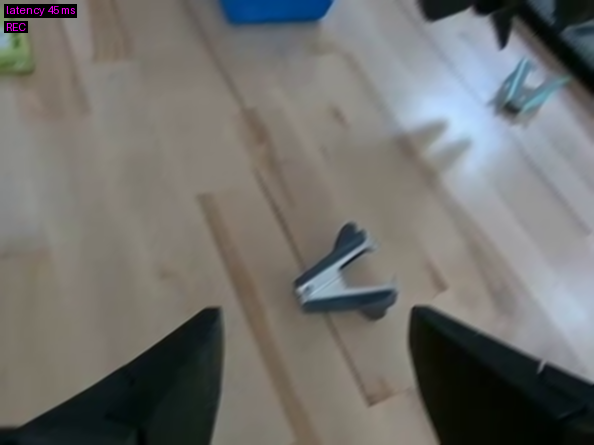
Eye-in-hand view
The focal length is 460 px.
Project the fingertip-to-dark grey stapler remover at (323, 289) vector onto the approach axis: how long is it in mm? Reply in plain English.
The approach-axis offset between the TCP and the dark grey stapler remover at (323, 289) is 142 millimeters.
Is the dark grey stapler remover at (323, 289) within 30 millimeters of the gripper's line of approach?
no
